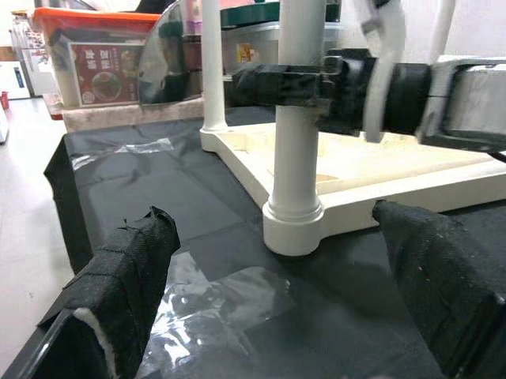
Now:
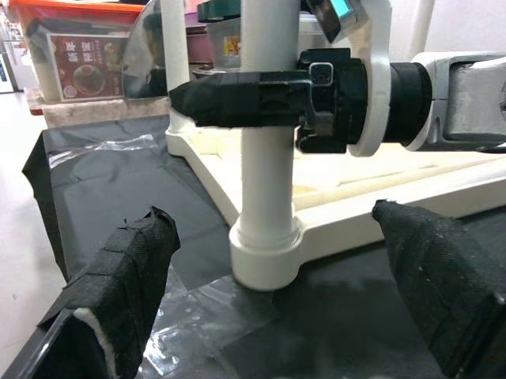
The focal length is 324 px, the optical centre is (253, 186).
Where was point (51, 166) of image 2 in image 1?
[75, 168]
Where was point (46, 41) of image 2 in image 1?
[67, 50]
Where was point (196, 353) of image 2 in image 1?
[219, 336]
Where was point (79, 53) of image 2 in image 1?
[97, 60]
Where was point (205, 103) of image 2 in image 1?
moved
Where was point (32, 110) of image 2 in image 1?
[53, 115]
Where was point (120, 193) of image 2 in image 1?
[141, 193]
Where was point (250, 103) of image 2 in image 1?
moved
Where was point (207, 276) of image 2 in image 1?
[227, 269]
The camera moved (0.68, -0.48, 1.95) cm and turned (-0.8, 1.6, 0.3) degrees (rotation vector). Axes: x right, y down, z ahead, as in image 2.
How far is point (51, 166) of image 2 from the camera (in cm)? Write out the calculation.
Match in image 1: (75, 168)
Lens distortion: small
Without the rotation = (75, 168) rotated by (0.8, -1.6, -0.3) degrees = (63, 164)
Shift in x = 63 - 51 = 12 px
Pixels from centre = 63 - 253 = -190 px
Depth = (focal length * move right - pixels from centre * move ahead) / shift = (324 * 0.68 - (-190) * 1.95) / 12 = (220.32 - (-370.5)) / 12 = 590.82 / 12 = 49.2 cm
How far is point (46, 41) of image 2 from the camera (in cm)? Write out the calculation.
Match in image 1: (67, 50)
Lens distortion: small
Without the rotation = (67, 50) rotated by (0.8, -1.6, -0.3) degrees = (53, 43)
Shift in x = 53 - 46 = 7 px, too small to triangulate
Depth ≈ 95.9 cm
